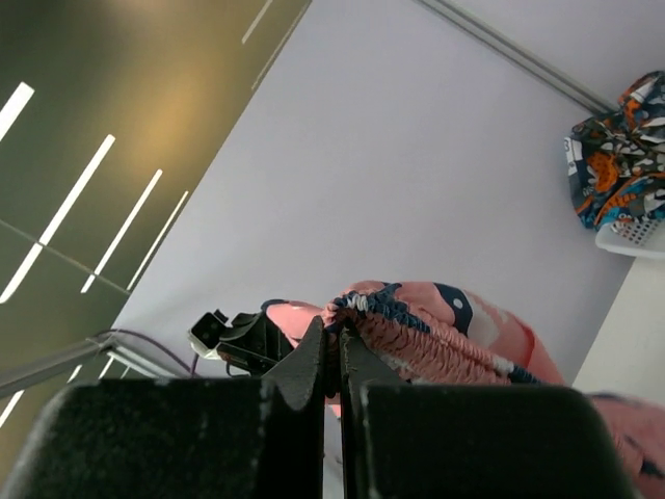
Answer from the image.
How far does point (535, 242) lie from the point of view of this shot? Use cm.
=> That's 95.8 cm.
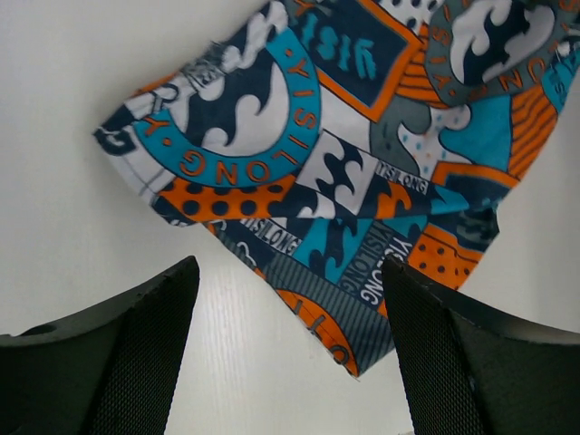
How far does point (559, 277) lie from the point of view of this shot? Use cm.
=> That's 40.5 cm.
